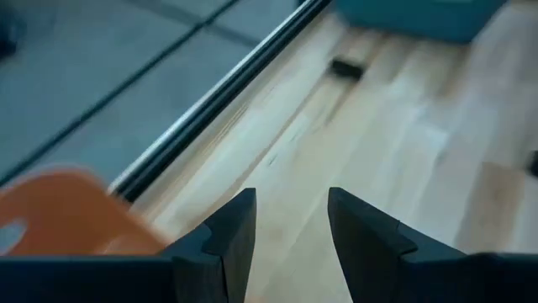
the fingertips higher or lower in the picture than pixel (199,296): higher
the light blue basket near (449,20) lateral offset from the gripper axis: right 0.254 m
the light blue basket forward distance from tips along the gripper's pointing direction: 0.349 m
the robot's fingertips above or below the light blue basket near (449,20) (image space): below
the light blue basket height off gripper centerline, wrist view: up 0.105 m
